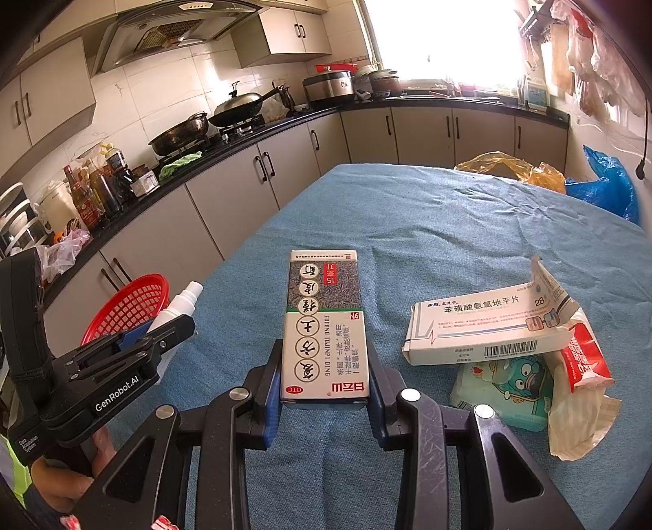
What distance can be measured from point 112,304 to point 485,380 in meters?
0.51

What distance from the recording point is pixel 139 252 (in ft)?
2.23

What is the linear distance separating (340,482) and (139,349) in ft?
0.48

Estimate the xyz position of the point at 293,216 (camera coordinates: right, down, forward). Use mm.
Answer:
(-41, -94, 350)

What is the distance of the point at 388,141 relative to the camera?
1346mm

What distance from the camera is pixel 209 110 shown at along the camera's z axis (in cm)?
117.2

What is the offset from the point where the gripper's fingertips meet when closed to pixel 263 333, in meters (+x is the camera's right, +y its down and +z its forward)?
(-0.051, 0.008, 0.079)

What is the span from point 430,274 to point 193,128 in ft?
3.65

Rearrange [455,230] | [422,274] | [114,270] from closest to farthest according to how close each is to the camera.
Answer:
1. [422,274]
2. [455,230]
3. [114,270]

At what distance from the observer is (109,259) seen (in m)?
0.59

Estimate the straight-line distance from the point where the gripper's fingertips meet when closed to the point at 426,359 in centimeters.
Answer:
6.7

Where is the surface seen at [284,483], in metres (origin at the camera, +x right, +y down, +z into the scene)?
(-0.023, 0.124, 0.115)

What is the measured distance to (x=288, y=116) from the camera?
1403mm

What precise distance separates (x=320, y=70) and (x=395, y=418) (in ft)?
6.65

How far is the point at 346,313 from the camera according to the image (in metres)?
0.10

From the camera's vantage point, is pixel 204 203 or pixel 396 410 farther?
pixel 204 203

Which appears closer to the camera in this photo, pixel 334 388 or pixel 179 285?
pixel 334 388

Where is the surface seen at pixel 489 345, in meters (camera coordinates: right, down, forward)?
(0.098, 0.037, 0.118)

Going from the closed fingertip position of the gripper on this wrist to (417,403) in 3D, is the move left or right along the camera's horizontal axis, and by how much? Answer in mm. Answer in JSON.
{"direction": "right", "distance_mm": 30}

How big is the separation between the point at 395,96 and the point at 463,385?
1.88 metres

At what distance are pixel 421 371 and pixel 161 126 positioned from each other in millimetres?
1548

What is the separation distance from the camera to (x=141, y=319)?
0.36 metres

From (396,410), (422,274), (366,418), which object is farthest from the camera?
(422,274)

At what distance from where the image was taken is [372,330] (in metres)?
0.19

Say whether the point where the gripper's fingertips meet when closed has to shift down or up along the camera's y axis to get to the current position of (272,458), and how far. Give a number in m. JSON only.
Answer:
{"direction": "down", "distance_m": 0.077}

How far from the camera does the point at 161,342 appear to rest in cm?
14.3

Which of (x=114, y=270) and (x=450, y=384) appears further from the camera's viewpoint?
(x=114, y=270)
